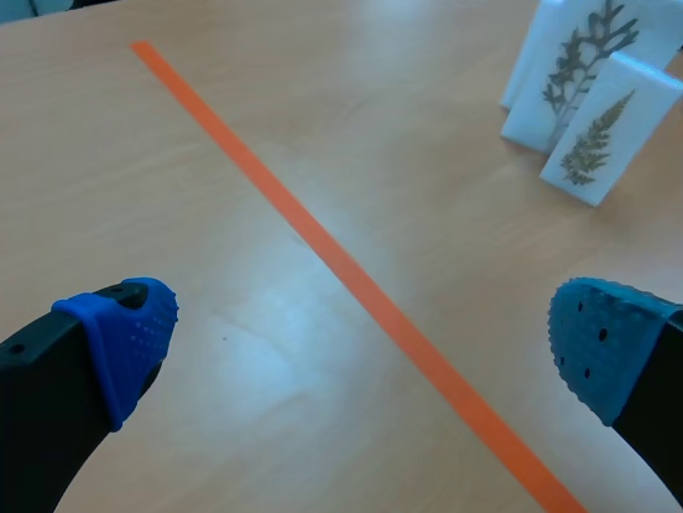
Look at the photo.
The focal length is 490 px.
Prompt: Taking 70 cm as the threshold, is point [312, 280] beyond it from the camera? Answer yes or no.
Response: No.

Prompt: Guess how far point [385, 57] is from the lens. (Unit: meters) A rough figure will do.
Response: About 0.52 m.

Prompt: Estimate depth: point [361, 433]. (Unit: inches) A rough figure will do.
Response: About 11 in.

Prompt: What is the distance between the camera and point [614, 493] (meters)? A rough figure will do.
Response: About 0.26 m.

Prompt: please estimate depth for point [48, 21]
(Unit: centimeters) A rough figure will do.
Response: About 49 cm.

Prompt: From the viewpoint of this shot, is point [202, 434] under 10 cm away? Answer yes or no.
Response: No.

